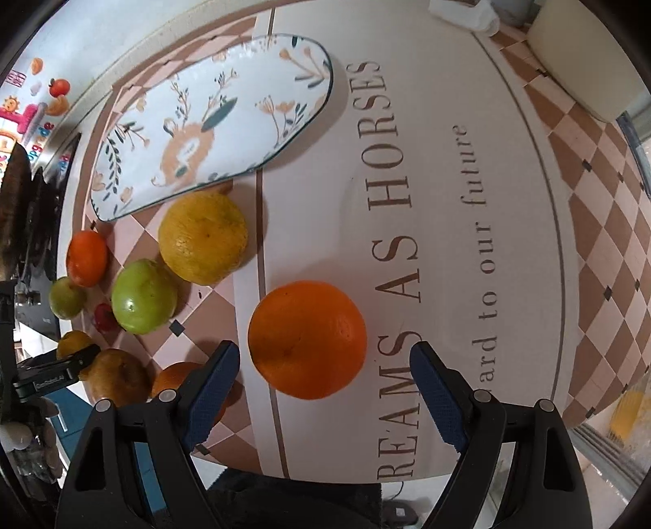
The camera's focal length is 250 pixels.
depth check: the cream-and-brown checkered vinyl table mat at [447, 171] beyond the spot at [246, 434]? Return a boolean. false
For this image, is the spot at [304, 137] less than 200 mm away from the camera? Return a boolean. true
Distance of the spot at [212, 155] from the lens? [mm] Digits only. 167
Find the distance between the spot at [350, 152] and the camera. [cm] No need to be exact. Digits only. 16
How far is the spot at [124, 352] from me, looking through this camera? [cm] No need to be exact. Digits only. 17
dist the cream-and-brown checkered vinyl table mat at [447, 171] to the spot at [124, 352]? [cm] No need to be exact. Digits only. 31
